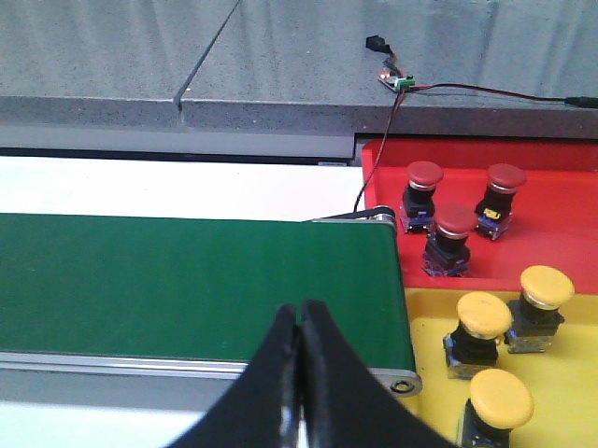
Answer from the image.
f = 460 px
> check: width of the red button at (424,173) < 0.02 m?
Nope.
> Guess how far the yellow button at (501,399) is from the lens. Use m.
0.287
> Between the red tray at (553,231) and the yellow button at (501,399), how far is it? Use m.
0.288
> How far off is the red tray at (553,231) from whoever took this picture? Use m.
0.509
